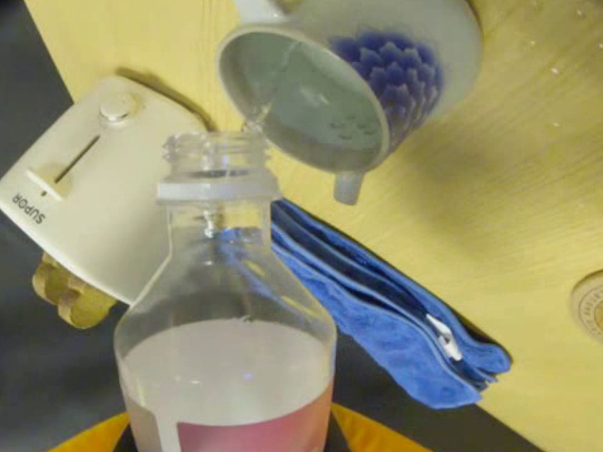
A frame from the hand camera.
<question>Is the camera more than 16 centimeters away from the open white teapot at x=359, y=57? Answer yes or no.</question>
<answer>no</answer>
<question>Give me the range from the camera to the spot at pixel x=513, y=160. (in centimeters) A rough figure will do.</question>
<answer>The spot at pixel x=513, y=160 sits about 19 centimeters away.</answer>
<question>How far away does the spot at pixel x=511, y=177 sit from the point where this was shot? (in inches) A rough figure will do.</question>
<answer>It's roughly 8 inches from the lens.</answer>
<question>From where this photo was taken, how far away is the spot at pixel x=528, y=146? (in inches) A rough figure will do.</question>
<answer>It's about 7 inches away.</answer>
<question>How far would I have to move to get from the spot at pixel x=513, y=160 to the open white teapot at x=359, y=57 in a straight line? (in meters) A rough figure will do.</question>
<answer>I get 0.13 meters.</answer>
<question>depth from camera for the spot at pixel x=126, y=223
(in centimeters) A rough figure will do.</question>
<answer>27 centimeters, roughly.</answer>
